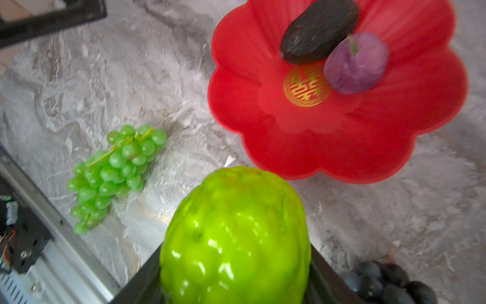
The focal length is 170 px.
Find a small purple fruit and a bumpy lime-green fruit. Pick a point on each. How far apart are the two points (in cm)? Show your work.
Small purple fruit: pixel (355, 67), depth ≈ 17.6 cm
Bumpy lime-green fruit: pixel (235, 252), depth ≈ 5.7 cm
Offset in the image plane ≈ 16.9 cm
Depth offset = 17.6 - 5.7 = 11.9 cm
Distance = √(offset in the image plane² + depth offset²) = √(16.9² + 11.9²) = 20.7 cm
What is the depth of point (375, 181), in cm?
15.7
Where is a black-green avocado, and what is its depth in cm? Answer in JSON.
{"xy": [321, 27], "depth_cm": 19.2}
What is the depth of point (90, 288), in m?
0.25
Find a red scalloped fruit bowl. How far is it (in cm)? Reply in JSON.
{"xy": [348, 137], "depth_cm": 20.0}
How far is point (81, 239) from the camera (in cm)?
27.3
